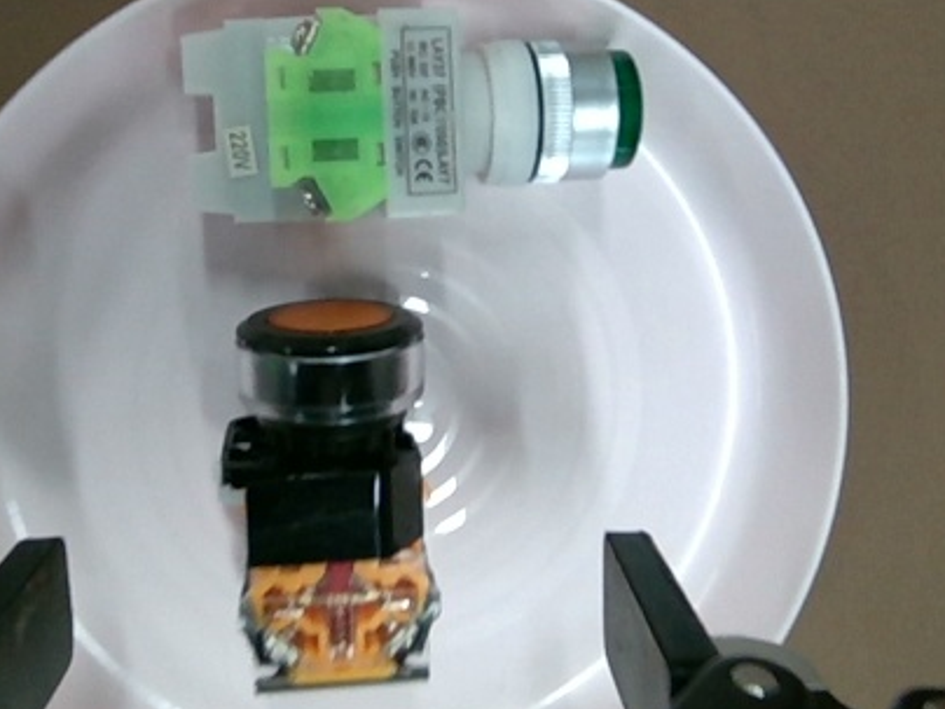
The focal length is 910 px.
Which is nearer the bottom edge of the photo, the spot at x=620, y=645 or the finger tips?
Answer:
The spot at x=620, y=645.
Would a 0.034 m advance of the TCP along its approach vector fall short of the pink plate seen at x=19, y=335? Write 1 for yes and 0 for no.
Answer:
0
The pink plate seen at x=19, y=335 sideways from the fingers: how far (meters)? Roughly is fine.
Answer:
Left: 0.06 m.
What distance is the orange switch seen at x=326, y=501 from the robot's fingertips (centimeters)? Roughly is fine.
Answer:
1 cm.
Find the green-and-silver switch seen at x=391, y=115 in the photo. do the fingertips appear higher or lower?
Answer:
Lower.
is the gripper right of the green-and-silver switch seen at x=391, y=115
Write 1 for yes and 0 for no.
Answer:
0
